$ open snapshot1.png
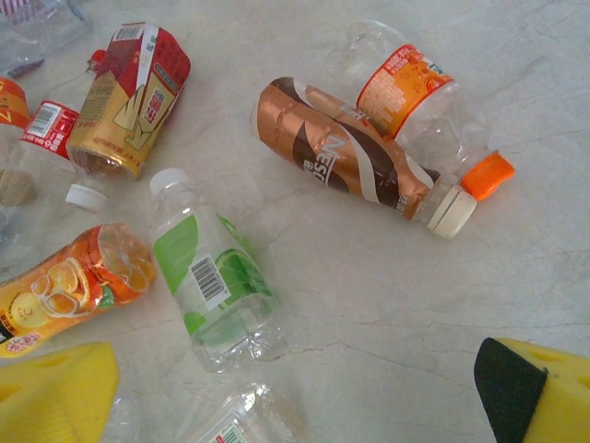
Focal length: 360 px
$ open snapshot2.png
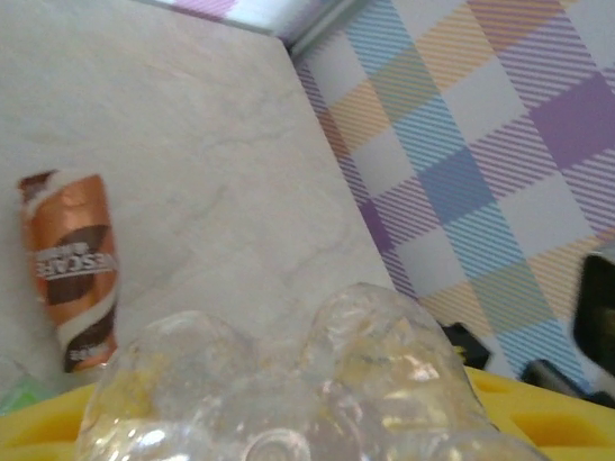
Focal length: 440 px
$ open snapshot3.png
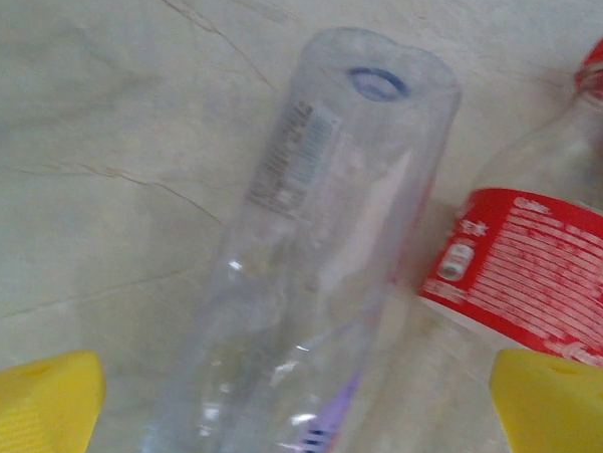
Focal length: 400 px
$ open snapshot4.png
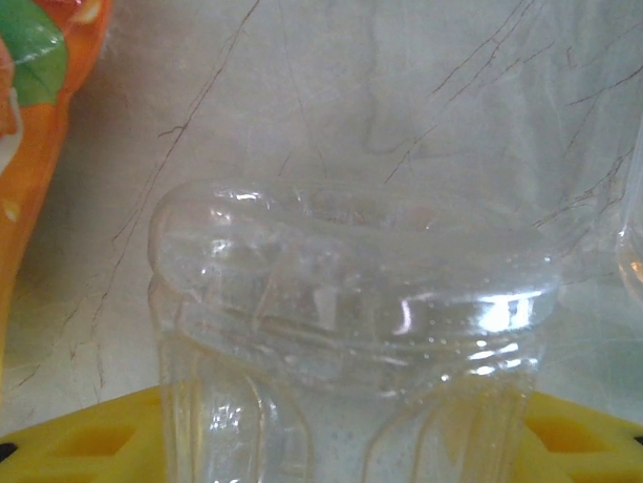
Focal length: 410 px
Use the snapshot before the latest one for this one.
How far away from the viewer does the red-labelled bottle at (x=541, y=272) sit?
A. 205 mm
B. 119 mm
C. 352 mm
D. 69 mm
B

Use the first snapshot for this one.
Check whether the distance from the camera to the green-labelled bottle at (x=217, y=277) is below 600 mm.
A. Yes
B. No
A

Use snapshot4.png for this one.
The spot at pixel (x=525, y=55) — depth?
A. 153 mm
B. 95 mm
B

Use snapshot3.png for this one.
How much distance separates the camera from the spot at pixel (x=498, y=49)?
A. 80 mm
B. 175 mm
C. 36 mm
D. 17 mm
B

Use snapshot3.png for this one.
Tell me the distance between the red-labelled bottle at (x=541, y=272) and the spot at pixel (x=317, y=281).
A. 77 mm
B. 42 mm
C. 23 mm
A

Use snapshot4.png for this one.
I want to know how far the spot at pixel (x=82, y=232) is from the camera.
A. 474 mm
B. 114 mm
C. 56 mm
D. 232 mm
B

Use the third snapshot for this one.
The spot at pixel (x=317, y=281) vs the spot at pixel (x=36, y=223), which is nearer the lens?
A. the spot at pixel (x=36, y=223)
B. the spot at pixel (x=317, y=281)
A

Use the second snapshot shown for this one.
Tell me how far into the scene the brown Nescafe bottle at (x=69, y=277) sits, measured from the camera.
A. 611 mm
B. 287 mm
B

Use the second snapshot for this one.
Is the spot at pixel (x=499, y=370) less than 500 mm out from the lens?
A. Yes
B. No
B

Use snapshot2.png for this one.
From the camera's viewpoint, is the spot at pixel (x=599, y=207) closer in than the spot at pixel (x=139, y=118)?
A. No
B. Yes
A

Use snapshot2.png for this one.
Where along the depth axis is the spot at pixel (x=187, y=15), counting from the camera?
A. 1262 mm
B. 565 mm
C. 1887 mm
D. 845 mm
B

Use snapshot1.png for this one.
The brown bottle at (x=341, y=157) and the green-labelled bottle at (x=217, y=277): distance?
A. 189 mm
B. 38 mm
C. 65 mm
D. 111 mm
D

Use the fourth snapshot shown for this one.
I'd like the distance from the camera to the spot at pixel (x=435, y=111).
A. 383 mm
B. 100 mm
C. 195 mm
B

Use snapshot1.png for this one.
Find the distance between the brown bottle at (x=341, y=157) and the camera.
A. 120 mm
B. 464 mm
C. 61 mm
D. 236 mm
D

